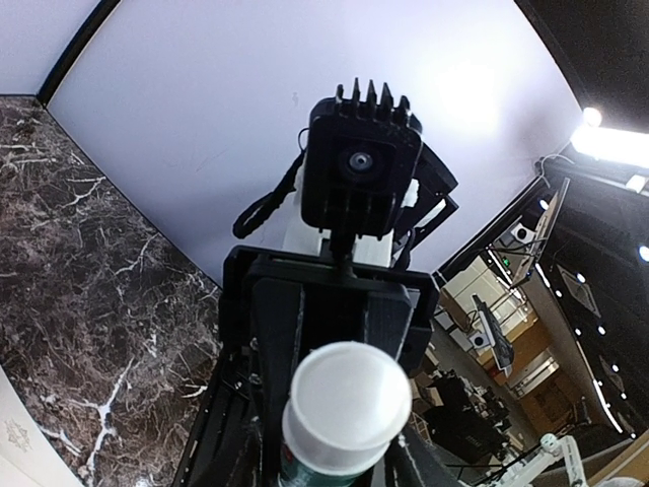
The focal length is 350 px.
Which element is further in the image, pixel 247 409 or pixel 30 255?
pixel 247 409

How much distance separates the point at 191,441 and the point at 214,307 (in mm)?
304

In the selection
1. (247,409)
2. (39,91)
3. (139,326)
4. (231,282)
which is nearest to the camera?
(231,282)

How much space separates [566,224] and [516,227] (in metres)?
4.216

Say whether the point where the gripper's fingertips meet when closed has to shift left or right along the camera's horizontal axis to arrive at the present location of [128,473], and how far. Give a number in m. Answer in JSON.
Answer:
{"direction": "left", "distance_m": 0.206}

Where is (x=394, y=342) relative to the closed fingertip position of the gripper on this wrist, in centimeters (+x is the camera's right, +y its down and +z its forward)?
(2.8, -1.6, 3.8)

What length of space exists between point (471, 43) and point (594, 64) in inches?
82.47

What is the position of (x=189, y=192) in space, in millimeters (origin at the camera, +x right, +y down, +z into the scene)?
(-280, -116, 729)

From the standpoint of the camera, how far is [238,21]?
616 mm

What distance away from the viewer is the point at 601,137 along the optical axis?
483 millimetres

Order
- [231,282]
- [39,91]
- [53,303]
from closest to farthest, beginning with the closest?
[231,282] → [53,303] → [39,91]

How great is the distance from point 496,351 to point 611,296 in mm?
4572

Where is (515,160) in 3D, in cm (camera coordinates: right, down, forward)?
(45.9, -19.3, 69.4)

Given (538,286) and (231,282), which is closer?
(231,282)

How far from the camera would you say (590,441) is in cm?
165.2

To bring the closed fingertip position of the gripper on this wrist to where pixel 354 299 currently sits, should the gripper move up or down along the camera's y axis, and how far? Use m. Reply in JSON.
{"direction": "up", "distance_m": 0.031}

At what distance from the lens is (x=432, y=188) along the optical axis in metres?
0.213

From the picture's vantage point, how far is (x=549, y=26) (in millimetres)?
1606

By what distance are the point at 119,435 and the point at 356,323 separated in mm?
348

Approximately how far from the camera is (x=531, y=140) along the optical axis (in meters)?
0.678

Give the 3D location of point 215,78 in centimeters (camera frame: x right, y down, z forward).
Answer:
(-21.1, -34.9, 65.5)

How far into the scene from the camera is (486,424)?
293.1 cm

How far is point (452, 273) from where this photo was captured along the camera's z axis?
2.533 ft

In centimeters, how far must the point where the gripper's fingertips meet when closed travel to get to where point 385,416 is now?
3.8

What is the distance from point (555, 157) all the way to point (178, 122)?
0.840 m

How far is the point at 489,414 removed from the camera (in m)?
3.090

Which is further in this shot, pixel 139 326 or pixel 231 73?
pixel 231 73
